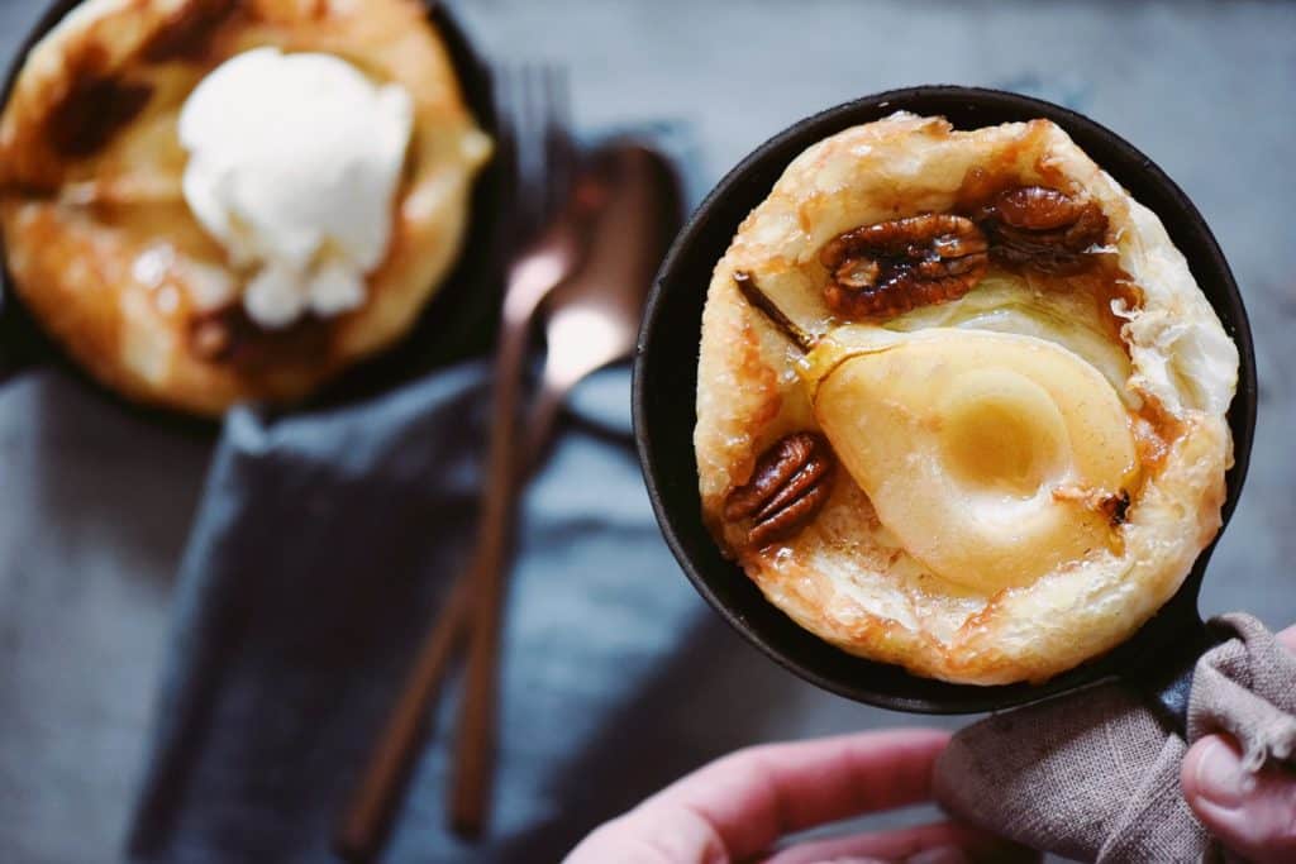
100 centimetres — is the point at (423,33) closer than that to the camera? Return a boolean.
True
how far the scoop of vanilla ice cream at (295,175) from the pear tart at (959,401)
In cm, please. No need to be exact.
About 20 centimetres.
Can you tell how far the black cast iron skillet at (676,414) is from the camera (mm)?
About 380 millimetres.
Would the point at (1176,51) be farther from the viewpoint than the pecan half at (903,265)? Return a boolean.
True
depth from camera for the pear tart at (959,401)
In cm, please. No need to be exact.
About 35 centimetres.
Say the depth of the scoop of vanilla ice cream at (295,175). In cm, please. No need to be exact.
About 48 centimetres.
